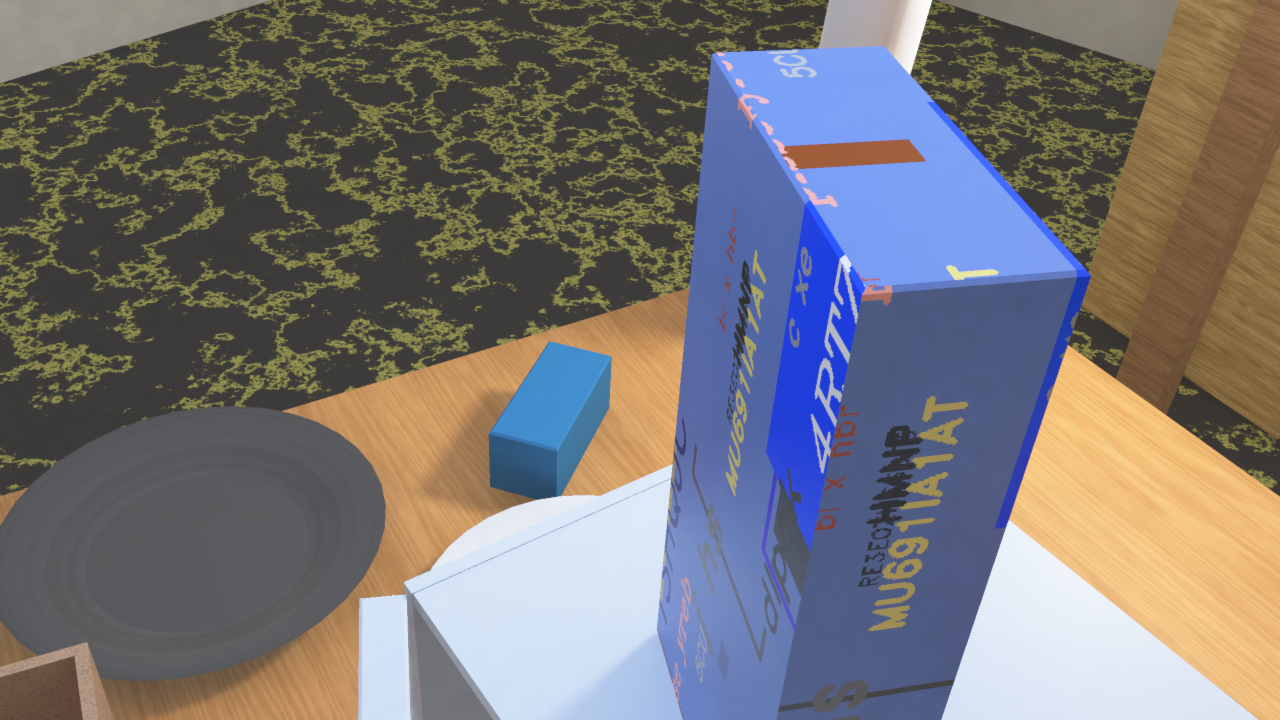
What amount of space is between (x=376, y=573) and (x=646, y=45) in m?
2.634

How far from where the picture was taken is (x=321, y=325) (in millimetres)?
2127

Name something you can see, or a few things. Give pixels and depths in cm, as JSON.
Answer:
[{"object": "block", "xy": [550, 422], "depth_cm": 75.1}]

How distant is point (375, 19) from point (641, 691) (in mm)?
3103

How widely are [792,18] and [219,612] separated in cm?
297.2

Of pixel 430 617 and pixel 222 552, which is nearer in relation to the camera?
pixel 430 617

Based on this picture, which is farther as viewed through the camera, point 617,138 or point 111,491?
point 617,138

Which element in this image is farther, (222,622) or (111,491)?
(111,491)

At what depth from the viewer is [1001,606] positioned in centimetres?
37.6

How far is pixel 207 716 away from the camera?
626 millimetres

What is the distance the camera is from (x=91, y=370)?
199.6 centimetres

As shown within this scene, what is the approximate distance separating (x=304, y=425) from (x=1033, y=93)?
2.676 metres

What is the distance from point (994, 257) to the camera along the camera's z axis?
0.192m

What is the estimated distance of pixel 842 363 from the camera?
19.3cm

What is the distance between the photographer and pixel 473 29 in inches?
125.30

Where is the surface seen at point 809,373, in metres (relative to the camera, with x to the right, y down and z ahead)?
(0.029, 0.002, 0.209)

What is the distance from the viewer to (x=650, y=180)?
2.598 metres

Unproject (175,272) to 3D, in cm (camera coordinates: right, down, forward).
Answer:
(-85.4, -16.1, 223.1)
